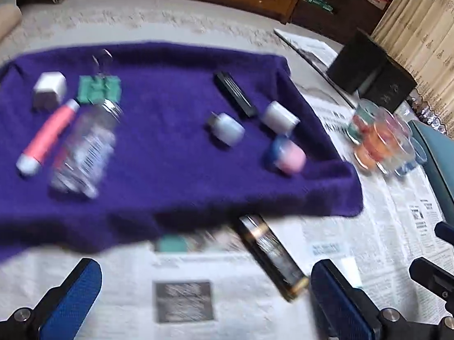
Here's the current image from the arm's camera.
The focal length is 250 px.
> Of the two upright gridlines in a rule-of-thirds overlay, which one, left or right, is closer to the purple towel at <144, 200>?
Left.
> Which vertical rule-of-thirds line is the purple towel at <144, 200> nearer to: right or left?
Left.
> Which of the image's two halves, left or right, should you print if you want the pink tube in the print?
Left.
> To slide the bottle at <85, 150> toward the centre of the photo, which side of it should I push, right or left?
Left.
